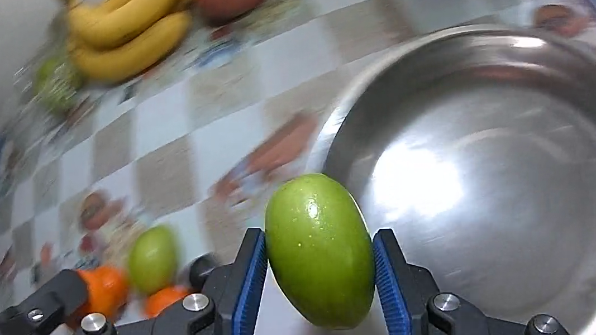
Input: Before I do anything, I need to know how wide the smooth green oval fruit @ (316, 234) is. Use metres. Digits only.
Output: 0.035
